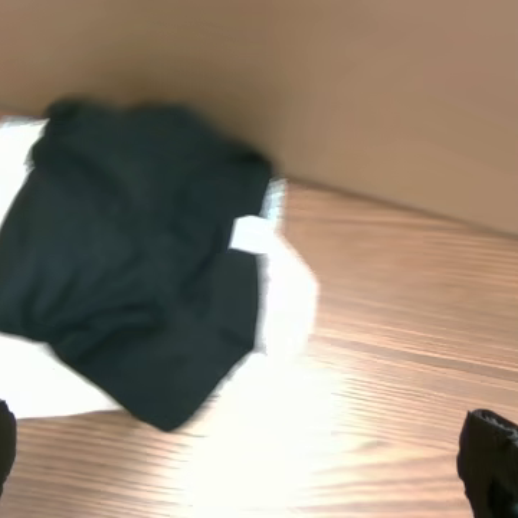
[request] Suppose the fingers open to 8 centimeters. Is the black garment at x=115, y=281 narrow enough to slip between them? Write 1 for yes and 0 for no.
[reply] 0
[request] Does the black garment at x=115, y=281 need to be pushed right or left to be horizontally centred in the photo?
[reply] right
